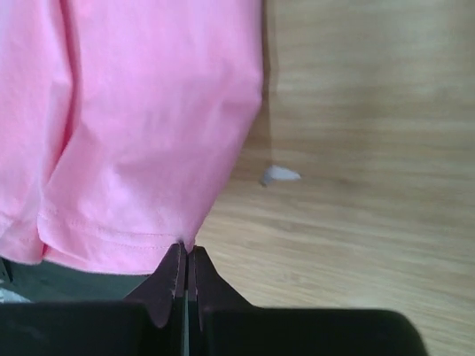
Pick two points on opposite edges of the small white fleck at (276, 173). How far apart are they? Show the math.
Real size ≈ 1.7 cm
Edge pixels: (262, 176), (293, 171)
Apparent size = √((293 − 262)² + (176 − 171)²) = 31 px
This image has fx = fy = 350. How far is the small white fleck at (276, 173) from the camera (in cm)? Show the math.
Distance = focal length × real size / apparent size = 350 × 1.7 / 31 = 19.2 cm
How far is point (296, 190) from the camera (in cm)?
17.7
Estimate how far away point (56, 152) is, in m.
0.23
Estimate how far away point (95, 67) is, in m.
0.21
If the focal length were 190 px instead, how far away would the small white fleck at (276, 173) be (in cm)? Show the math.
Distance = focal length × real size / apparent size = 190 × 1.7 / 31 = 10.4 cm
